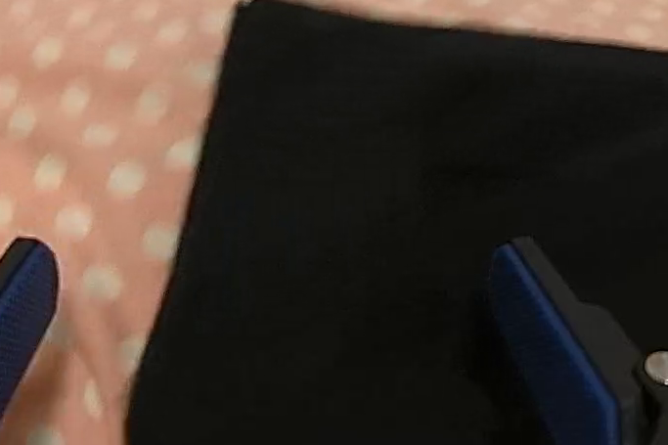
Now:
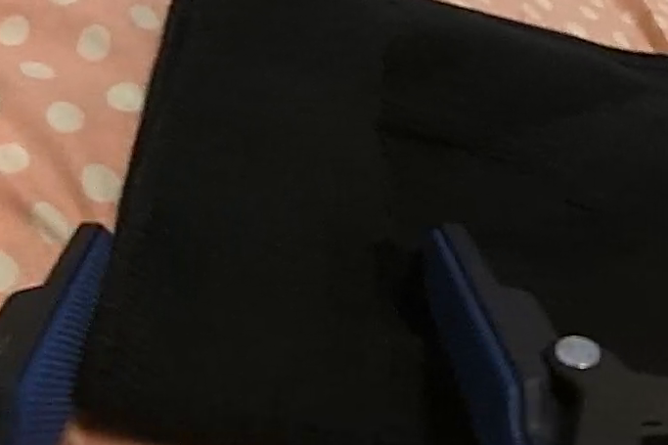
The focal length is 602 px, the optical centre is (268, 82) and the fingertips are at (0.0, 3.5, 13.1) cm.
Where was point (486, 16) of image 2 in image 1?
[540, 37]
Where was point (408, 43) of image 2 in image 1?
[459, 76]
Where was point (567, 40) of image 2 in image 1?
[626, 51]
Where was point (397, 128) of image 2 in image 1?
[450, 165]
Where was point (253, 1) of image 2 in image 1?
[299, 50]
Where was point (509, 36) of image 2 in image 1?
[564, 55]
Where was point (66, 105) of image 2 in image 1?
[127, 166]
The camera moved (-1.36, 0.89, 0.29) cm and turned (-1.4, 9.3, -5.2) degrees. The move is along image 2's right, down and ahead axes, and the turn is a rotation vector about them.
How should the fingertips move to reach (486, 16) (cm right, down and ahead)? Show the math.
In image 1: (540, 37)
Lens distortion: too large to triangulate
Depth by eye: about 17.1 cm
Right of the camera: about 6.5 cm
Down from the camera: about -2.0 cm
Offset = (right, down, depth) - fingertips = (6.5, -2.0, 17.1) - (0.0, 3.5, 13.1) = (6.5, -5.5, 4.0) cm
Would closing now pinch that exact spot? no
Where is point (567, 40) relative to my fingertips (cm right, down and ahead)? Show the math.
In image 1: (626, 51)
Lens distortion: too large to triangulate
Depth by eye: about 17.9 cm
Right of the camera: about 9.8 cm
Down from the camera: about -1.4 cm
Offset = (right, down, depth) - fingertips = (9.8, -1.4, 17.9) - (0.0, 3.5, 13.1) = (9.8, -4.9, 4.8) cm
Would closing now pinch that exact spot? no
